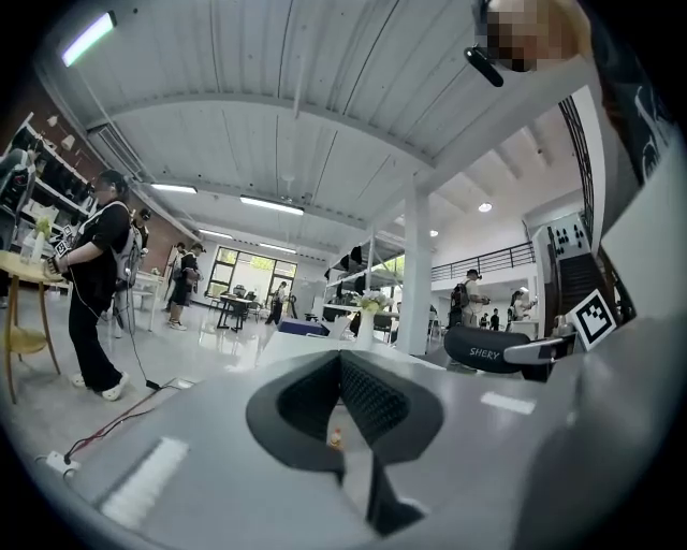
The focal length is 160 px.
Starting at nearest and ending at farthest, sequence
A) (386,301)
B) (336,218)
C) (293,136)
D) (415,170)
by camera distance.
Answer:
(386,301), (293,136), (415,170), (336,218)

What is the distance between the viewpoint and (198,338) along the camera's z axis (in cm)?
228.8

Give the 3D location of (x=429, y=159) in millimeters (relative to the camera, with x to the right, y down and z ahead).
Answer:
(1156, -1474, 1689)

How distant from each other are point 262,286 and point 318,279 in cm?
174.7

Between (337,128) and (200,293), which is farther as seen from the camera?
(200,293)

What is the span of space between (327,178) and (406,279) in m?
2.038

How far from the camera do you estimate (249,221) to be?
431.6cm

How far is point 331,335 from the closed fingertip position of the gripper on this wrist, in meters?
2.093

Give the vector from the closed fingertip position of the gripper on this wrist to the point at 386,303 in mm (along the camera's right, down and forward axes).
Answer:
(281, 137, 867)

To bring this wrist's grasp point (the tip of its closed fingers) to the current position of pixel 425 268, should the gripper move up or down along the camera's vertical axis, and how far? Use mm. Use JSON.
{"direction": "up", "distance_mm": 112}

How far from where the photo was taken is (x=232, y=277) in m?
4.441

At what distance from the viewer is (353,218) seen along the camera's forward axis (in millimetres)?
3561

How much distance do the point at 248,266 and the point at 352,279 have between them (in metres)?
3.810

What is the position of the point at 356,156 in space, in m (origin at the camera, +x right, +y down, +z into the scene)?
(0.227, -1.632, 1.968)

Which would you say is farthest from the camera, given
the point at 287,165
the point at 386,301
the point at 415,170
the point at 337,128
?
the point at 287,165

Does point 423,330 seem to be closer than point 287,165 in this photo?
Yes

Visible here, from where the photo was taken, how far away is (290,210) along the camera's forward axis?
282.1 cm

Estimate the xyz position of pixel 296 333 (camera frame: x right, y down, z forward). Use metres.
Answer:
(-0.658, 0.910, 2.301)

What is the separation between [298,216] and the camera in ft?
12.478

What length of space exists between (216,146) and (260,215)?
218.6cm

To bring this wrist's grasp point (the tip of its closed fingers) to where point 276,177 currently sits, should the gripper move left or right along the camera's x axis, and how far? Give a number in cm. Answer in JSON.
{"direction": "left", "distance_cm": 115.5}

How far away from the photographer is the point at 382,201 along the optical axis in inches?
111.64

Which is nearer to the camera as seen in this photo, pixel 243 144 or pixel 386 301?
pixel 386 301

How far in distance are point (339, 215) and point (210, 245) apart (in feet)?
14.132

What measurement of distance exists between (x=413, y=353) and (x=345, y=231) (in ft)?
11.350

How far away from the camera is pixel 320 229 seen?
4.338 metres

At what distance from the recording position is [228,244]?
4523 millimetres
